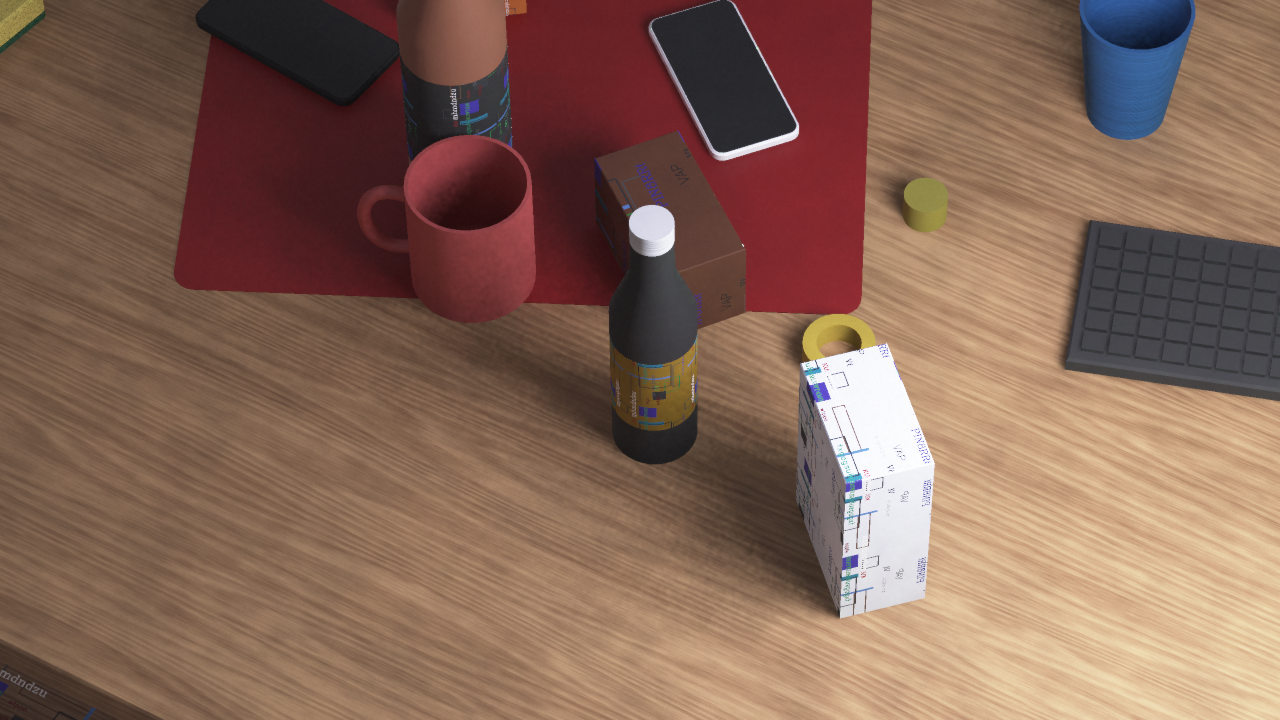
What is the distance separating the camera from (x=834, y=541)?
288.6cm

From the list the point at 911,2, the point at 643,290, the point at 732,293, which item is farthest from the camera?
the point at 911,2

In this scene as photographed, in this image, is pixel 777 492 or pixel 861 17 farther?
pixel 861 17

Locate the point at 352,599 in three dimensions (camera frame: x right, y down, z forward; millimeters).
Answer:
(-196, 163, 2944)

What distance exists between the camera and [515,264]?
305.4 centimetres

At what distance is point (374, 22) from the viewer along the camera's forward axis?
10.692 ft

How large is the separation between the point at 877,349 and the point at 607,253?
0.319 m

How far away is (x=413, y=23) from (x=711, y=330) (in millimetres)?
309

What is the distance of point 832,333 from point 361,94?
0.415 metres

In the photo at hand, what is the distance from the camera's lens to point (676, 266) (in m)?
3.020

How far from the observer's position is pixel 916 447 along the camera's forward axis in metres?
2.820

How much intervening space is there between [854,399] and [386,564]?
355 millimetres

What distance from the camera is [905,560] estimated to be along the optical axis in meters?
2.894

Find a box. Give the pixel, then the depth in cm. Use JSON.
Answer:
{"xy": [693, 211], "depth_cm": 304.9}

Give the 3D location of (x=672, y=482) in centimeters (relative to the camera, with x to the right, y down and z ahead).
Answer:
(2.3, 8.5, 299.9)

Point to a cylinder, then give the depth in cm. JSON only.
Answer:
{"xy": [925, 204], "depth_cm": 311.7}

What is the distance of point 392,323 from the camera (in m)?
3.086

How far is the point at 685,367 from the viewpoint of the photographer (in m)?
2.934

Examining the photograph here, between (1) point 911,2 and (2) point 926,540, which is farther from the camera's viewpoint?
(1) point 911,2
